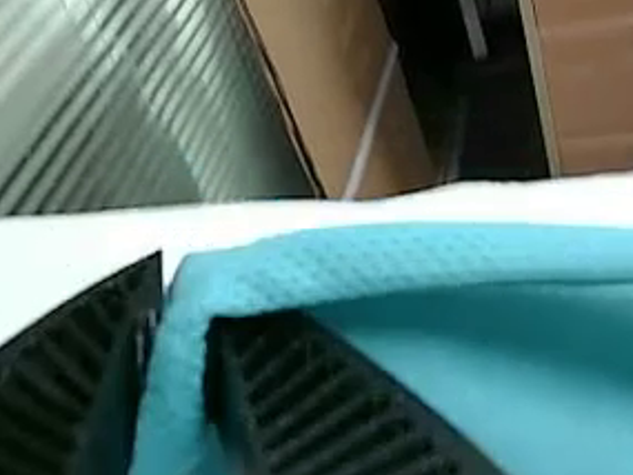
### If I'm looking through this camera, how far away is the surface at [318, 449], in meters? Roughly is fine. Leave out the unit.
0.10

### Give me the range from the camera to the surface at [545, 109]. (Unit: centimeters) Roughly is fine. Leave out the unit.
154

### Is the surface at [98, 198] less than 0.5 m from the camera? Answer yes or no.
no

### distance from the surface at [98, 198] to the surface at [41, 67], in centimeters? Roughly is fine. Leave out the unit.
15

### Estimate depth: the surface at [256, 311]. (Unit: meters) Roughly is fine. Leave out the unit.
0.12

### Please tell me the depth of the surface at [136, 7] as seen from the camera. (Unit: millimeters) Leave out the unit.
1145

